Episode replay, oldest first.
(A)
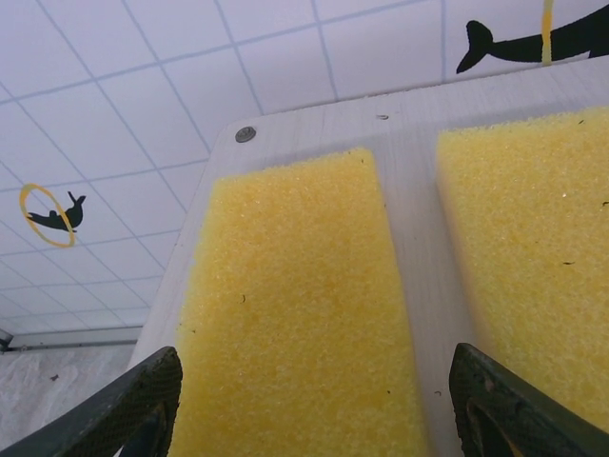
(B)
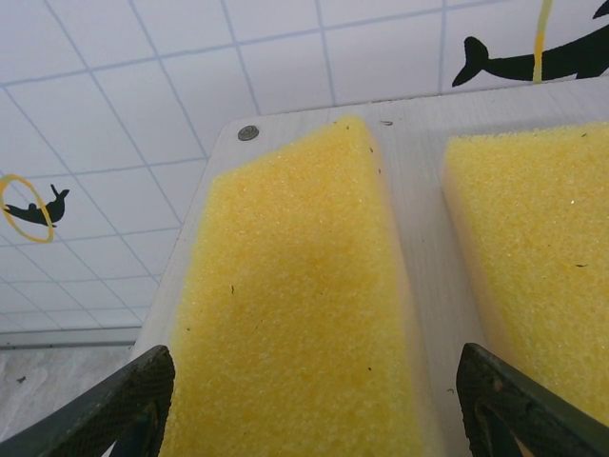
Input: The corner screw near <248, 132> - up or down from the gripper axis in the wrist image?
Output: Up.
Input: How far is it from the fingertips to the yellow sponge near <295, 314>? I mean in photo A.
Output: 2.2 centimeters.
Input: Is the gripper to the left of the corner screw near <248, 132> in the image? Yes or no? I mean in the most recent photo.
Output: No.
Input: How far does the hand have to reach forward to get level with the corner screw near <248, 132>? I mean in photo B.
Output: 14.5 centimeters.
